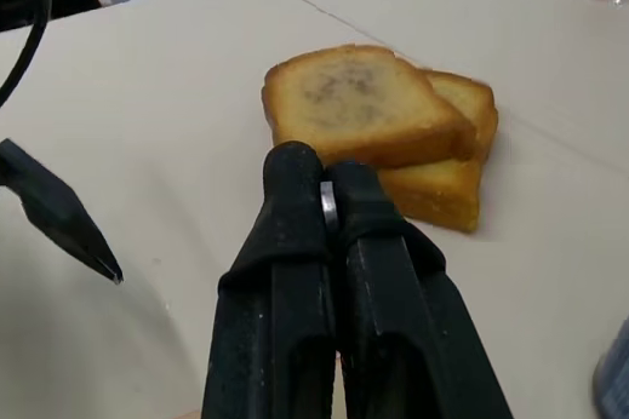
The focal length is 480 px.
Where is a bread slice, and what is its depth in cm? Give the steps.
Location: (354, 102)
Endpoints: (264, 105), (451, 105)
Size in pixels = 451 − 264 = 187 px
Actual size ≈ 11.2 cm
Depth = focal length × actual size / size in pixels = 480 × 11.2 / 187 = 28.7 cm
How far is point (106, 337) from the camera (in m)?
0.218
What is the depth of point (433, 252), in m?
0.070
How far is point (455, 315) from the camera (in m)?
0.063
